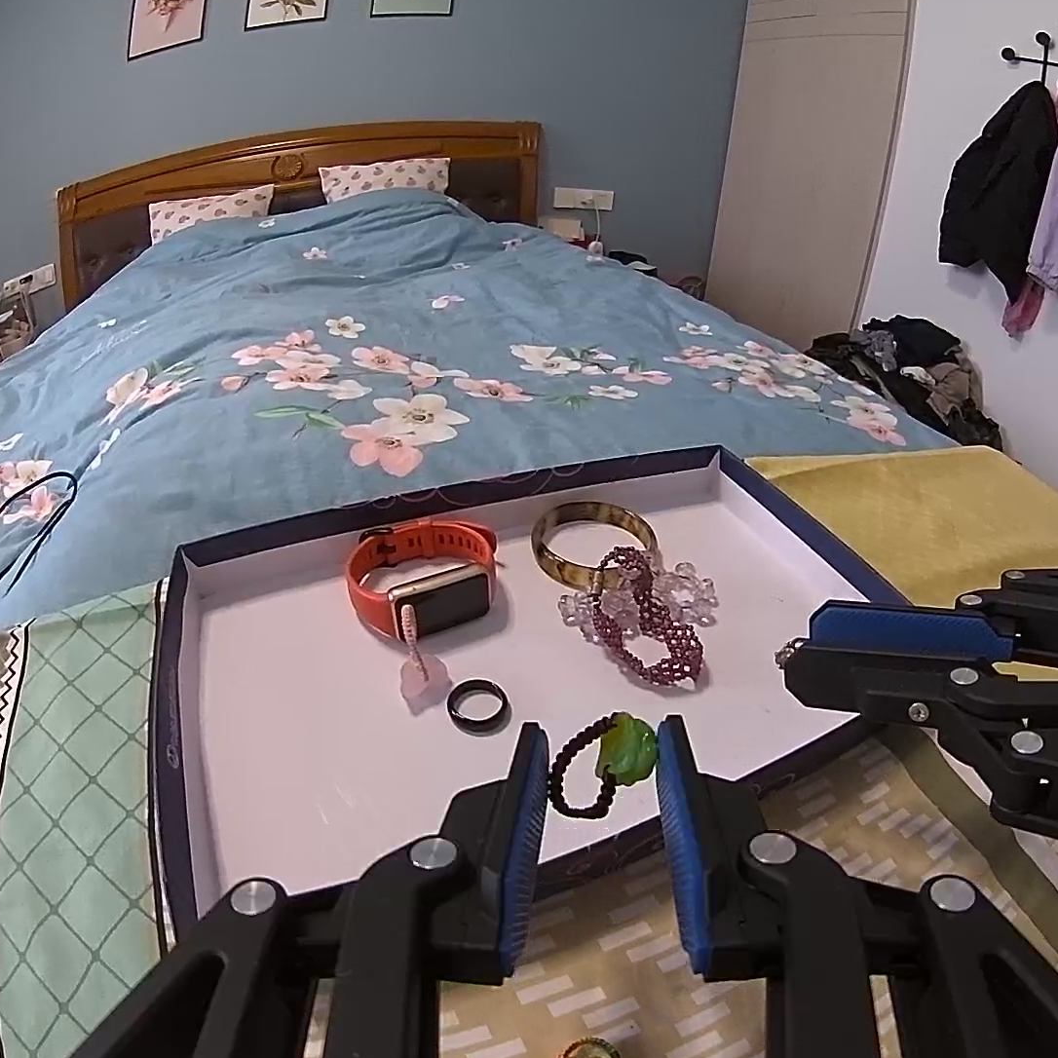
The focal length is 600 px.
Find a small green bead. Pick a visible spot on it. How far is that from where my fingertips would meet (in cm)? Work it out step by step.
Where the fingertips would meet: at (597, 740), depth ≈ 13.1 cm
Small green bead: at (627, 749), depth ≈ 12.2 cm
Ahead = object depth - fingertip depth = 12.2 - 13.1 = -0.9 cm
Right of the fingertips ≈ 0.6 cm
Down from the fingertips ≈ 0.0 cm
Straight-line distance = √(ahead² + right² + down²) = √((-0.9)² + 0.6² + 0.0²) = 1.1 cm
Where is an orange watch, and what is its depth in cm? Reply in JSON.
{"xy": [454, 595], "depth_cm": 23.6}
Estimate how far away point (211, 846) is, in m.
0.153
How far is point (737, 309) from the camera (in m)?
2.368
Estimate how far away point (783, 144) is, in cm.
180.9
